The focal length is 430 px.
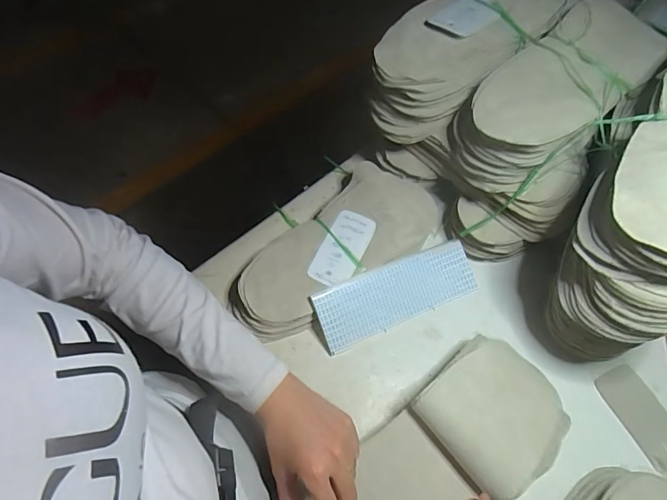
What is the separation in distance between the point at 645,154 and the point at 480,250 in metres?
0.205

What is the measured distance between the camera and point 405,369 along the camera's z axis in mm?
484

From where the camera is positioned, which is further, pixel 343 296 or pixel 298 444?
pixel 343 296

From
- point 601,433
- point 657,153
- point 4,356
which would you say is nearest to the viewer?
point 4,356

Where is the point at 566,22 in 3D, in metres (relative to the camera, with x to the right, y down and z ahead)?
(0.257, -0.251, 0.470)

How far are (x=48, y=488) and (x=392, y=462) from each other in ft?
1.010

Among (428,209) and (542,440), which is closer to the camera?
(542,440)

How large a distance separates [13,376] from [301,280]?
1.115 feet

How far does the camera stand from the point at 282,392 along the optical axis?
1.242 feet

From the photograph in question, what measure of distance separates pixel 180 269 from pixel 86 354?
20.8 cm

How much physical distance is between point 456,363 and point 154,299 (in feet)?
0.966

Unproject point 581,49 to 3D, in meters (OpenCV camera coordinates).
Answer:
(0.273, -0.221, 0.469)

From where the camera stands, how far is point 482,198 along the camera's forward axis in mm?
531

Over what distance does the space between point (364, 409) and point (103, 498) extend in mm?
314

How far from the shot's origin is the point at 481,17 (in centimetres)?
47.7

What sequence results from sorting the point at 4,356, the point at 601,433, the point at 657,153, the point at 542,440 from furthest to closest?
1. the point at 601,433
2. the point at 542,440
3. the point at 657,153
4. the point at 4,356

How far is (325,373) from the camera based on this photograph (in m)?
0.482

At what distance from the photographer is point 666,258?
0.311m

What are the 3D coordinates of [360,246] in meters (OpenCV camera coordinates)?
(0.033, -0.004, 0.525)

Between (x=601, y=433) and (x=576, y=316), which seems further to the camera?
(x=601, y=433)

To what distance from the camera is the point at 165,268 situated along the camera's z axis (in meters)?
0.399

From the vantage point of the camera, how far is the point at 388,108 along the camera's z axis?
19.23 inches

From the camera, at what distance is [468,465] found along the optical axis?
0.381m
